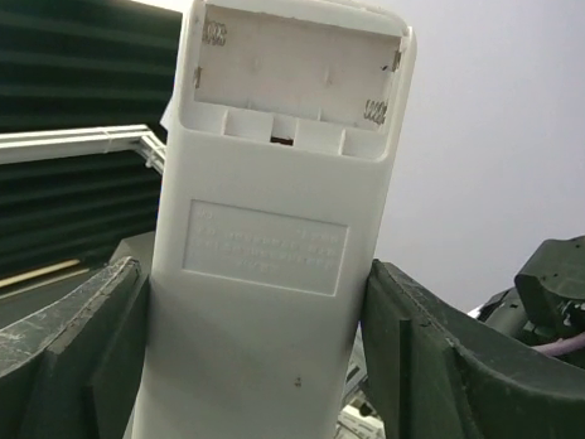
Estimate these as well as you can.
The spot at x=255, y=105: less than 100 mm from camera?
No
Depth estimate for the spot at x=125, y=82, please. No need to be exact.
3072 mm
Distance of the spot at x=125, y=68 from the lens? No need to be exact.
2995 mm
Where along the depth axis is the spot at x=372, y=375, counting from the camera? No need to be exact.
128 mm
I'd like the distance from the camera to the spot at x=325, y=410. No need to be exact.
141 mm
